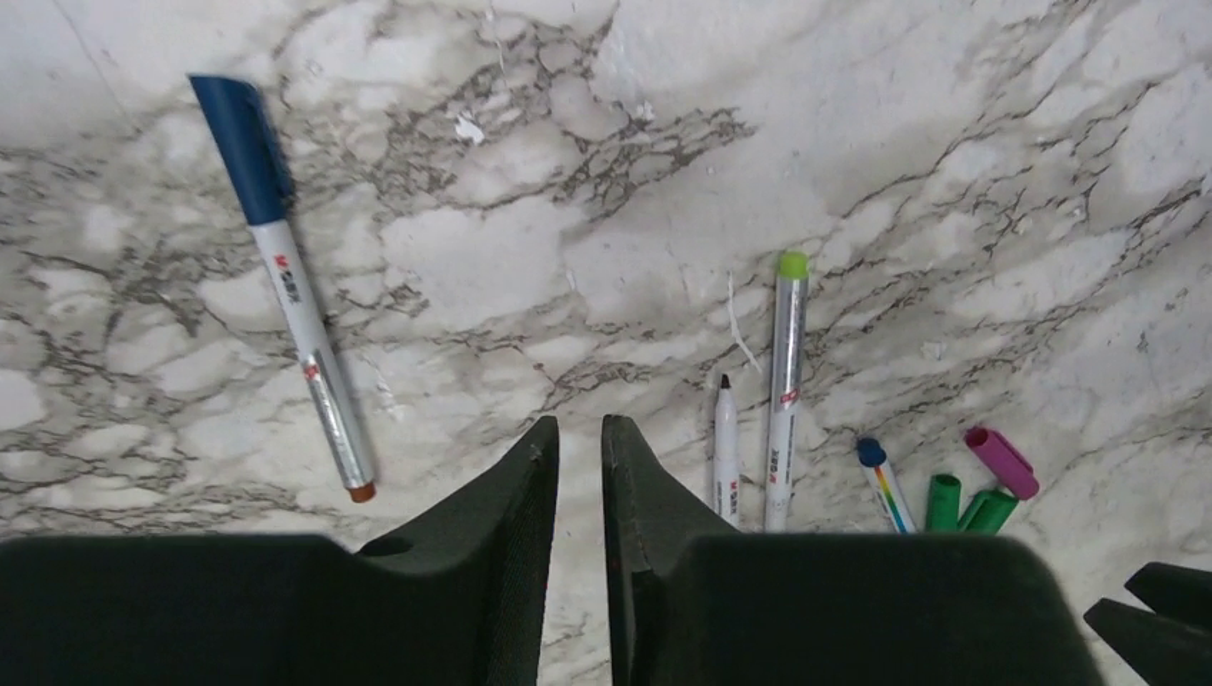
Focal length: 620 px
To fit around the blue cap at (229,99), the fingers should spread 0.015 m.
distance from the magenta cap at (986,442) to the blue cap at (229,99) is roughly 0.294 m
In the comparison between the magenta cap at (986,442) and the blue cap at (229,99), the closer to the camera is the blue cap.
